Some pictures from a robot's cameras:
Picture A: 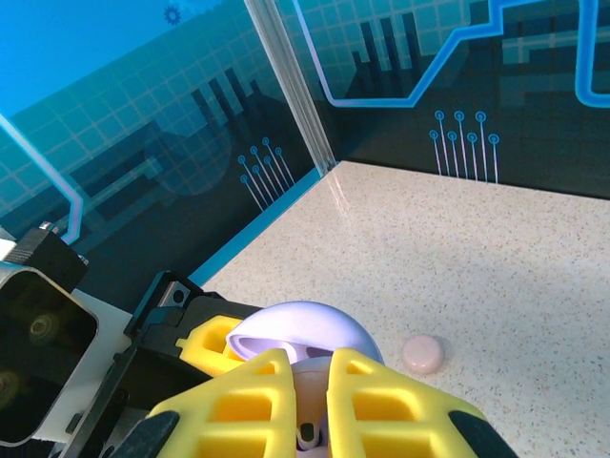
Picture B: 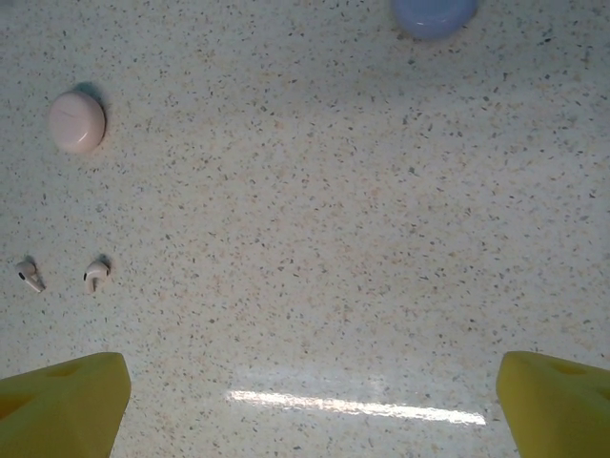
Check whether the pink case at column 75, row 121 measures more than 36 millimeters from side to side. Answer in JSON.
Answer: {"answer": true}
